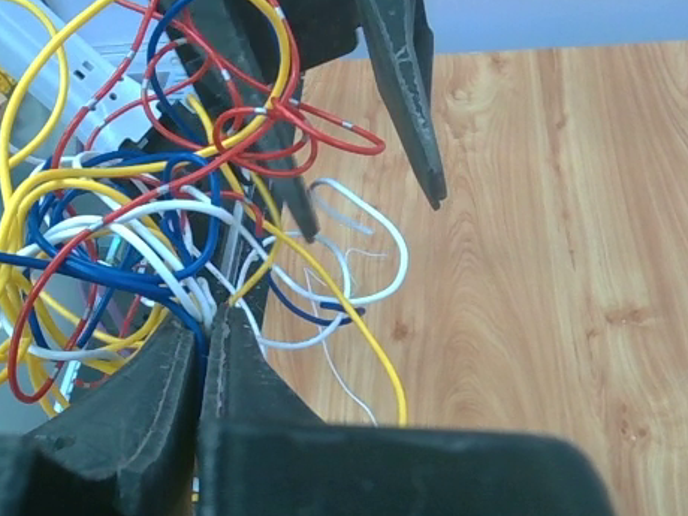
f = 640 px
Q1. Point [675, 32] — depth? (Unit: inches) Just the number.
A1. 29.0

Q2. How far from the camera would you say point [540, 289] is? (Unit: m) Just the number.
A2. 0.556

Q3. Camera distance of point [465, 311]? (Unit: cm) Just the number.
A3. 54.9

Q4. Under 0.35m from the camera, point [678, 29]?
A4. No

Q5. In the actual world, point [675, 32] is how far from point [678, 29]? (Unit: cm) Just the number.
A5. 0.4

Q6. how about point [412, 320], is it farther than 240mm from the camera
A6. Yes

